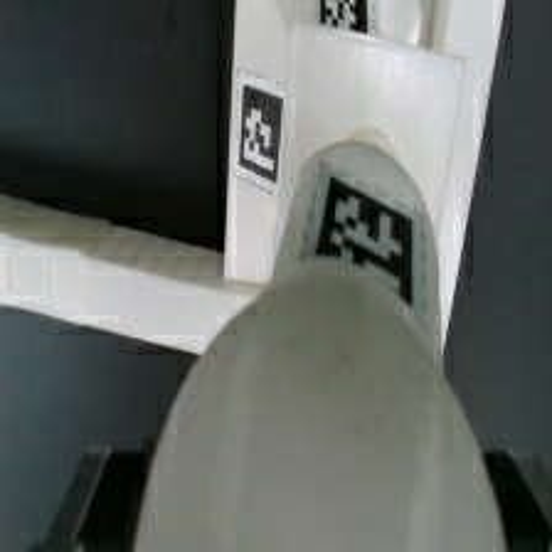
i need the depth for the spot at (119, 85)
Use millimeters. about 194 mm
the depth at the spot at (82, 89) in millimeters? about 196 mm
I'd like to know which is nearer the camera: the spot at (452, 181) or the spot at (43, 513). the spot at (452, 181)
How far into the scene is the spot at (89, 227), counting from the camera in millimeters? about 200 mm
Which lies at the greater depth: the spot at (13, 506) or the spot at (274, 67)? the spot at (13, 506)
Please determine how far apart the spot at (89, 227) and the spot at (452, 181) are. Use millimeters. about 173 mm
